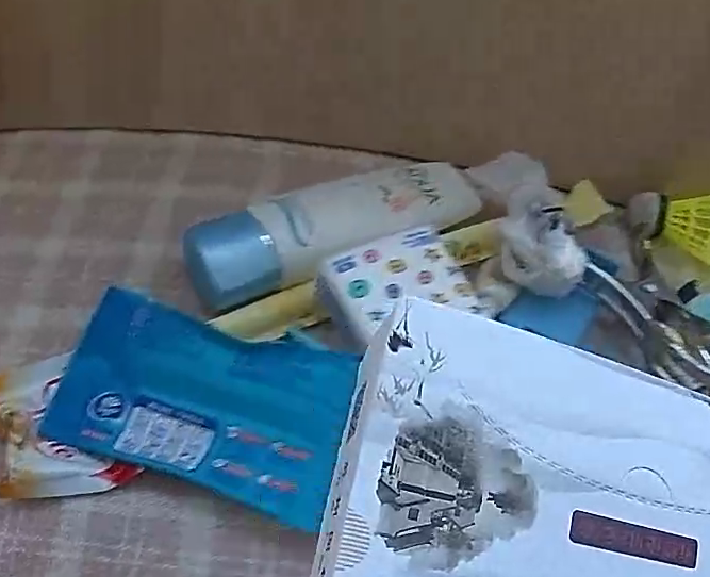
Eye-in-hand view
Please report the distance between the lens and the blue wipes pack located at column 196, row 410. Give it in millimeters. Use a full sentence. From where the picture was taken, the blue wipes pack located at column 196, row 410 is about 236 mm away.
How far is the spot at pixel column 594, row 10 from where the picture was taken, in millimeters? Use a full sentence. The spot at pixel column 594, row 10 lies at roughly 291 mm from the camera.
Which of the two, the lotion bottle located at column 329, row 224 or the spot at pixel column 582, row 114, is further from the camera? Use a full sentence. Between the lotion bottle located at column 329, row 224 and the spot at pixel column 582, row 114, the more distant from the lens is the spot at pixel column 582, row 114.
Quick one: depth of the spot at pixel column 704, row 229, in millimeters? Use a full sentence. The z-distance from the camera to the spot at pixel column 704, row 229 is 324 mm.
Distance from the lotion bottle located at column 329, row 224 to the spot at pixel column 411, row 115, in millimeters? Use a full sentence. Between the spot at pixel column 411, row 115 and the lotion bottle located at column 329, row 224, the distance is 97 mm.
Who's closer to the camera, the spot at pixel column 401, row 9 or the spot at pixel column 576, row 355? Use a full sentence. Between the spot at pixel column 401, row 9 and the spot at pixel column 576, row 355, the one closer to the camera is the spot at pixel column 576, row 355.
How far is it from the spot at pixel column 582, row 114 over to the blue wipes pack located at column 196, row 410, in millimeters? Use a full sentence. The spot at pixel column 582, row 114 and the blue wipes pack located at column 196, row 410 sit about 243 mm from each other.
